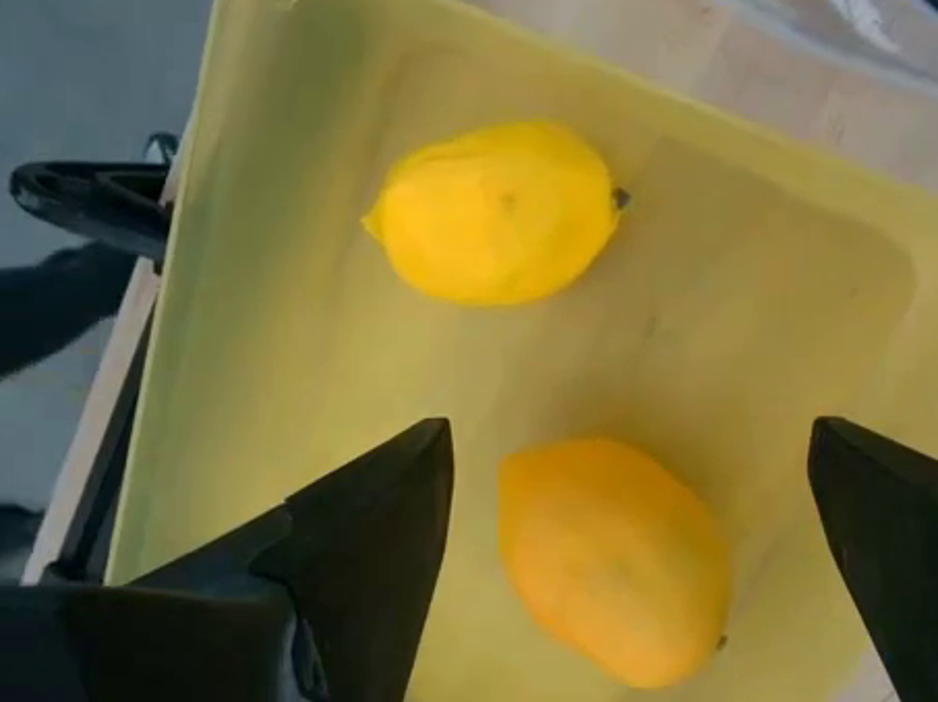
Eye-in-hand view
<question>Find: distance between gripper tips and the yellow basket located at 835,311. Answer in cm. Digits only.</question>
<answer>11</answer>
